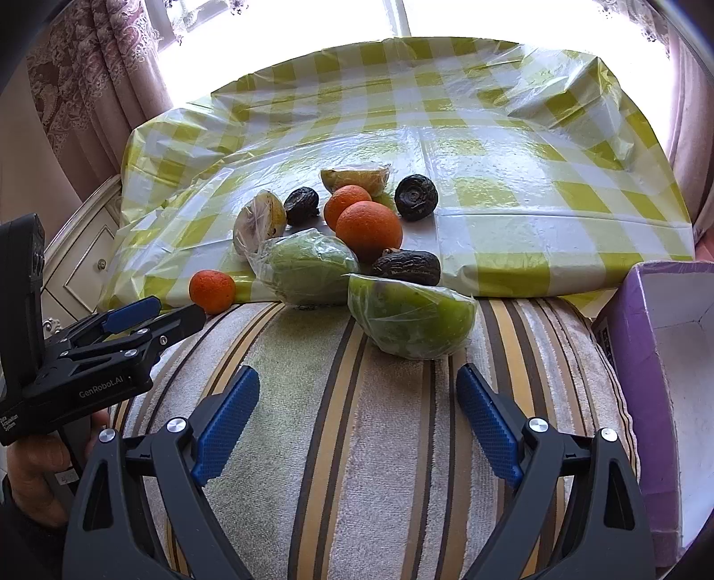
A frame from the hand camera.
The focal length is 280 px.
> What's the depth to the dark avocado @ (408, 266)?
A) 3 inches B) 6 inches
B
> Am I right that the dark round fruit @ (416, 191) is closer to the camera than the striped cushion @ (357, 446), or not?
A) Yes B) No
B
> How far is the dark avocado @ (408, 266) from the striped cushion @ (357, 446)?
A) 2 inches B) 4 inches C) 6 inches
B
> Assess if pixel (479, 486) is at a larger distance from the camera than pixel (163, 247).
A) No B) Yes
A
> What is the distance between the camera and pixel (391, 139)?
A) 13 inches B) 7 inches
A
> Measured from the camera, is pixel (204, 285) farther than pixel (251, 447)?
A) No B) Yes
B
